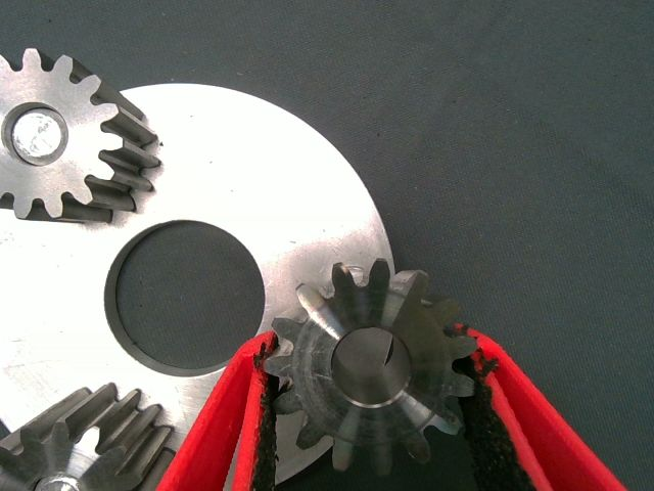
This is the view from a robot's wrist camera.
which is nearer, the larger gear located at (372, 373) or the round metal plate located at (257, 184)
The larger gear sits closer.

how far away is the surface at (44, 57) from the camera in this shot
Its depth is about 9.9 centimeters.

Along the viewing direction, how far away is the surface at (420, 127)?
Estimated at 14.0 centimeters.

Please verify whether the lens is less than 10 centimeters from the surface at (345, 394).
yes

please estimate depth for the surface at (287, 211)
Around 12.8 centimeters.

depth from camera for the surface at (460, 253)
About 14.1 centimeters.

